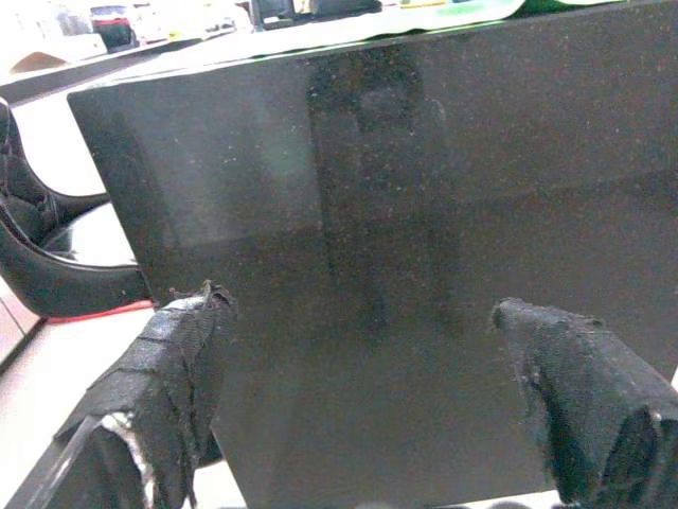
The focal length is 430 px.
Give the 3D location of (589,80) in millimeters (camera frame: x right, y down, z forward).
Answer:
(243, -172, 430)

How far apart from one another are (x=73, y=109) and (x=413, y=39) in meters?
0.319

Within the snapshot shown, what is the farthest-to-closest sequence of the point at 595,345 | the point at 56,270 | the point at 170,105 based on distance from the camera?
the point at 56,270
the point at 170,105
the point at 595,345

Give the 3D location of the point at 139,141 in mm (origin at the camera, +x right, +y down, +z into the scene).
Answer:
(-196, -108, 416)

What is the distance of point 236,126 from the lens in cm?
41.8

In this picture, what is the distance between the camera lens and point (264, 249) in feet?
1.558

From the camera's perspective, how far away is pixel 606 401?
2.72 inches

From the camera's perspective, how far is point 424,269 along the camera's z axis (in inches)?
20.12

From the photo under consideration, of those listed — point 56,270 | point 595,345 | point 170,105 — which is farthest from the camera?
point 56,270

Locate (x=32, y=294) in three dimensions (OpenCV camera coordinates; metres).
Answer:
(-0.444, 0.058, 0.617)

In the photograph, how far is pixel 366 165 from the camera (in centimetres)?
44.6

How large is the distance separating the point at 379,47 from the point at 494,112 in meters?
0.133

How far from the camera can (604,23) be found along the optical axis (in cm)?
40.7

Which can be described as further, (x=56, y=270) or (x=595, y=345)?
(x=56, y=270)

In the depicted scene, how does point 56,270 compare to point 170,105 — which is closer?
point 170,105

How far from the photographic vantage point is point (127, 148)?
0.418 meters

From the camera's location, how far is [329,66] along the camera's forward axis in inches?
15.75

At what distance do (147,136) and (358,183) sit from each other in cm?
21.0

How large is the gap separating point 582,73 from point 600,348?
44.4cm

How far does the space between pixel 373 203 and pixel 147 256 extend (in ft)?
0.821

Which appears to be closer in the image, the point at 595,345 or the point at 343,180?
the point at 595,345

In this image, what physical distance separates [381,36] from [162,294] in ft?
1.175

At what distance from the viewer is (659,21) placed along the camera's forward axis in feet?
1.349
